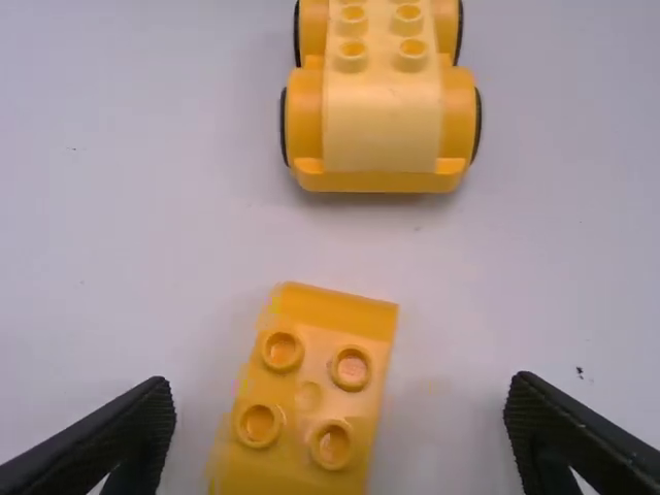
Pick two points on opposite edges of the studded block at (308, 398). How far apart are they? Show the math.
True size ≈ 3.1 cm
Edge pixels: (239, 386), (379, 412)
Size in pixels = √((379 - 239)² + (412 - 386)²) = 142 px
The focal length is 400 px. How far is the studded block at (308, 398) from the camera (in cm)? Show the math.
Depth = focal length × true size / size in pixels = 400 × 3.1 / 142 = 8.7 cm
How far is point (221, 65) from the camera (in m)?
0.173
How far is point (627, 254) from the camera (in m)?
0.124
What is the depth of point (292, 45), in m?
0.177
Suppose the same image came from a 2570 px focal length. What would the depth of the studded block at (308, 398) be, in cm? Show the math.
Depth = focal length × true size / size in pixels = 2570 × 3.1 / 142 = 56.1 cm
